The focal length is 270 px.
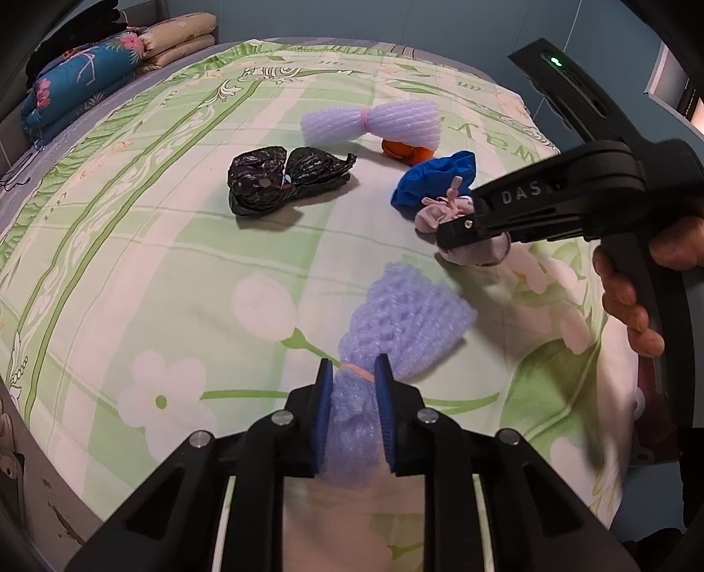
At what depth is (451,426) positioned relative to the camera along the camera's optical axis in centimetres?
7.3

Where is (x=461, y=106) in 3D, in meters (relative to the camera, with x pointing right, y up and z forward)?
(0.214, 0.375, 0.396)

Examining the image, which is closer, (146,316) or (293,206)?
(146,316)

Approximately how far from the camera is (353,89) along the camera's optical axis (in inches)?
14.98

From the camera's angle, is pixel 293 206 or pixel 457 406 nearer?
pixel 457 406

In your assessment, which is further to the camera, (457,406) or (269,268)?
(269,268)

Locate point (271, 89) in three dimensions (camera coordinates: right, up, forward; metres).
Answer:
(-0.148, 0.387, 0.372)

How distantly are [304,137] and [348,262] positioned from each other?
176 mm

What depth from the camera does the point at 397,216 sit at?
0.740 feet

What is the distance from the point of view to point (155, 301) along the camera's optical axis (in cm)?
16.0

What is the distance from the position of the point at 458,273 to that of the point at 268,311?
0.143 m

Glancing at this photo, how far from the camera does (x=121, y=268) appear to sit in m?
0.169

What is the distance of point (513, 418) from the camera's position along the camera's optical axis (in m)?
0.143

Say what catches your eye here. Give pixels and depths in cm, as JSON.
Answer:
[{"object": "green-and-cream floral sheet", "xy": [131, 246], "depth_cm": 18.2}, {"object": "pink bag", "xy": [439, 211], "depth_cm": 19.4}]

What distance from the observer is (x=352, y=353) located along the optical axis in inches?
5.54

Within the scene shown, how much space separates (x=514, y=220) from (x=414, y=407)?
0.307ft

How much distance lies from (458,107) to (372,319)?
48.5 centimetres

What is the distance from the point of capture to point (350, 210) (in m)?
0.222
